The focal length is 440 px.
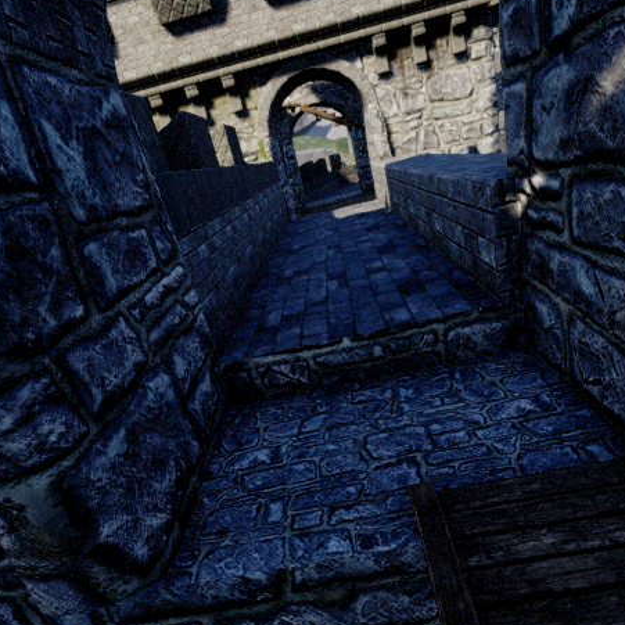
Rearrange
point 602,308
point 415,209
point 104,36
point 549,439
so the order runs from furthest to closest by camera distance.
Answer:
1. point 415,209
2. point 104,36
3. point 549,439
4. point 602,308

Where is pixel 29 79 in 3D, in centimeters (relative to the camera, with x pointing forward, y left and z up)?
(238, 142, 116)

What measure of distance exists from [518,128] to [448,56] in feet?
34.5

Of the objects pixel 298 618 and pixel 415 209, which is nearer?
pixel 298 618

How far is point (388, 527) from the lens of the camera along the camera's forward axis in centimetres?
244

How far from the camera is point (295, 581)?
2381 mm

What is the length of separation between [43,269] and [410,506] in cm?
231

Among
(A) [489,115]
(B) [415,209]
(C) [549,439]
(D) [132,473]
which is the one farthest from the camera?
(A) [489,115]

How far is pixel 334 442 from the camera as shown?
10.8 ft

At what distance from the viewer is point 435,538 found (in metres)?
2.21

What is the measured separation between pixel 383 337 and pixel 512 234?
135cm

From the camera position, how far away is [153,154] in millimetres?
5634

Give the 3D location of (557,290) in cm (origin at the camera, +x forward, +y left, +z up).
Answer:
(311, -174, 14)

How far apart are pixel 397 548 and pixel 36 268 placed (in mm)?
2259

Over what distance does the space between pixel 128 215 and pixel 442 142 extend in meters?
11.6

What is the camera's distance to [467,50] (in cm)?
1204

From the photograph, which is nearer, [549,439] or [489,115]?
[549,439]

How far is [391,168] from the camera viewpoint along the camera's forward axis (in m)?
8.93

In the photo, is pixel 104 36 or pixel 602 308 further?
pixel 104 36

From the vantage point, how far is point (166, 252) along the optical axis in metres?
3.58

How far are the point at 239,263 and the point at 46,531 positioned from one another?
4355mm

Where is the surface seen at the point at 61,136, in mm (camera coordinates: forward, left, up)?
(2532, 1360, 942)

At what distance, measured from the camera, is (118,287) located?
2716 mm
